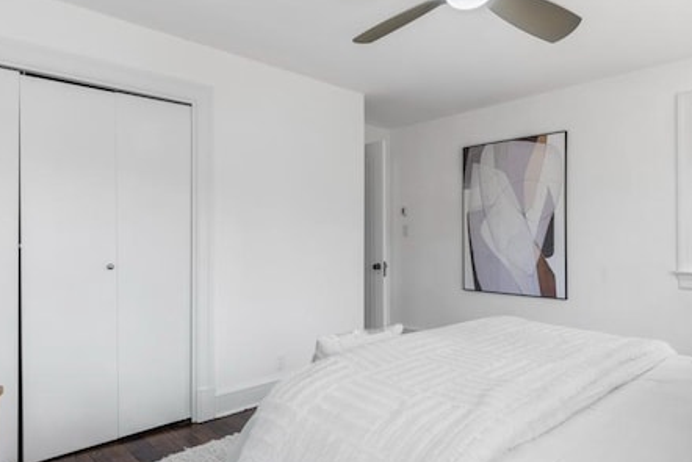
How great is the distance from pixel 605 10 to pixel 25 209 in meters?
3.30

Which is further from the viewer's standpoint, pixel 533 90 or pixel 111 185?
pixel 533 90

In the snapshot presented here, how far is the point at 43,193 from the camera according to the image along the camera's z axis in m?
2.47

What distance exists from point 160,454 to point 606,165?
3.74m

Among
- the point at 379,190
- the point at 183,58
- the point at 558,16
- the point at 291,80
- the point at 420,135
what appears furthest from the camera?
the point at 420,135

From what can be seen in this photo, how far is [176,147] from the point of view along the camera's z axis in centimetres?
298

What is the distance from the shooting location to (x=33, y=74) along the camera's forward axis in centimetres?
246

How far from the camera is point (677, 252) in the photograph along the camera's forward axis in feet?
11.0

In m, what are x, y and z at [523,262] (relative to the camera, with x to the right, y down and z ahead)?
(1.58, 0.28, 4.15)

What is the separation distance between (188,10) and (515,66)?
228 cm

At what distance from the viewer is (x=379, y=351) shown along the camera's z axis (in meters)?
1.74

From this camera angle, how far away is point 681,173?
3327mm

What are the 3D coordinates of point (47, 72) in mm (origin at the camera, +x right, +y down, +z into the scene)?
(-1586, -838, 2469)

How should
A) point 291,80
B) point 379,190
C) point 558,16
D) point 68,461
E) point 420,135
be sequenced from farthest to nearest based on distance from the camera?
1. point 420,135
2. point 379,190
3. point 291,80
4. point 68,461
5. point 558,16

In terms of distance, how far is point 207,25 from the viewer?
110 inches

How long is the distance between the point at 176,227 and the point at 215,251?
0.98 ft

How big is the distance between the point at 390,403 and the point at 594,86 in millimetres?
3492

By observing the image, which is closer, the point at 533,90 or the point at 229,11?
the point at 229,11

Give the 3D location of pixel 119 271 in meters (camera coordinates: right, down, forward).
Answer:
(-1.35, 0.24, 2.74)

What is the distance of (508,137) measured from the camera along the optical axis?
4297mm

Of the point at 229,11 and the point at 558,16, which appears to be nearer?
the point at 558,16

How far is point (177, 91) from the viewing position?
9.65 ft

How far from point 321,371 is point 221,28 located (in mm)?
2238
